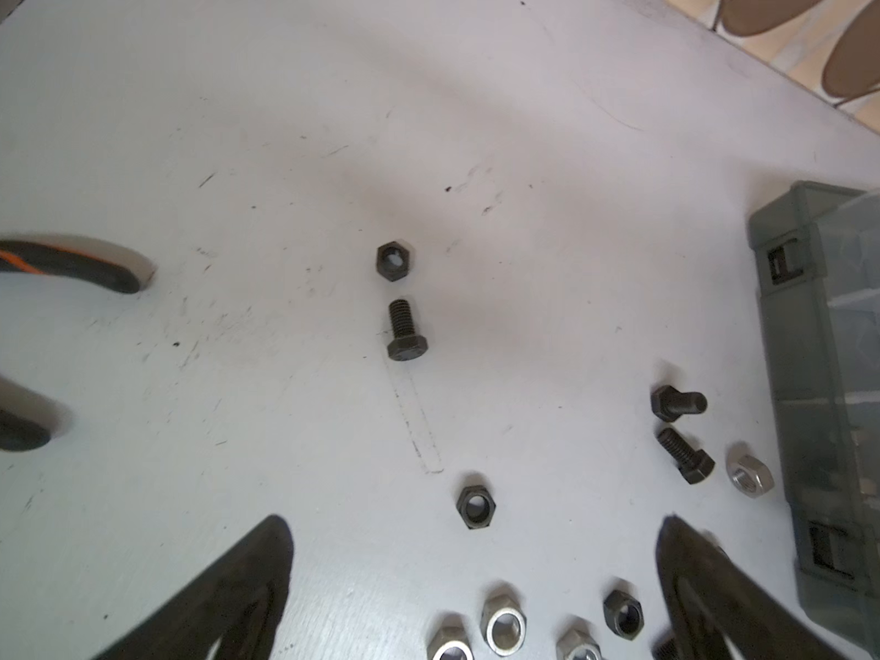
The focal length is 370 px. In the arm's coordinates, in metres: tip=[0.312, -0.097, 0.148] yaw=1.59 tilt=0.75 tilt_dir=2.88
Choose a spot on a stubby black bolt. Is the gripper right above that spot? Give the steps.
Stubby black bolt: pixel (408, 345)
Where the gripper would land: (415, 476)
Gap right in the image ≈ -0.009 m
Gap up in the image ≈ 0.071 m
Image right, in the arm's axes = (cos(yaw), sin(yaw)) = (cos(1.59), sin(1.59)) = (-0.019, 1.000)
Image up, in the arm's axes = (-sin(yaw), cos(yaw)) = (-1.000, -0.019)
Move = gap right × image right + gap up × image up = -0.009 × (-0.019, 1.000) + 0.071 × (-1.000, -0.019) = (-0.071, -0.010) m
Goal = tip + move = (0.312, -0.097) + (-0.071, -0.010) = (0.241, -0.107) m
Distance to move = √((-0.071)² + (-0.010)²) = 0.072 m
Lined up (within 0.02 m)? 0.072 ≥ 0.02, so no
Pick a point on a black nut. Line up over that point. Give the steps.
Black nut: pixel (474, 505)
Where the gripper would land: (415, 476)
Gap right in the image ≈ 0.037 m
Gap up in the image ≈ -0.016 m
Image right, in the arm's axes = (cos(yaw), sin(yaw)) = (cos(1.59), sin(1.59)) = (-0.019, 1.000)
Image up, in the arm's axes = (-sin(yaw), cos(yaw)) = (-1.000, -0.019)
Move = gap right × image right + gap up × image up = 0.037 × (-0.019, 1.000) + (-0.016) × (-1.000, -0.019) = (0.015, 0.037) m
Goal = tip + move = (0.312, -0.097) + (0.015, 0.037) = (0.327, -0.060) m
Distance to move = √(0.015² + 0.037²) = 0.040 m
Lined up before the move (within 0.02 m)? 0.040 ≥ 0.02, so no
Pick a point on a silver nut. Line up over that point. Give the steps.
Silver nut: pixel (504, 620)
Where the gripper would land: (415, 476)
Gap right in the image ≈ 0.053 m
Gap up in the image ≈ -0.074 m
Image right, in the arm's axes = (cos(yaw), sin(yaw)) = (cos(1.59), sin(1.59)) = (-0.019, 1.000)
Image up, in the arm's axes = (-sin(yaw), cos(yaw)) = (-1.000, -0.019)
Move = gap right × image right + gap up × image up = 0.053 × (-0.019, 1.000) + (-0.074) × (-1.000, -0.019) = (0.073, 0.054) m
Goal = tip + move = (0.312, -0.097) + (0.073, 0.054) = (0.385, -0.043) m
Distance to move = √(0.073² + 0.054²) = 0.091 m
Lined up before the move (within 0.02 m)? 0.091 ≥ 0.02, so no
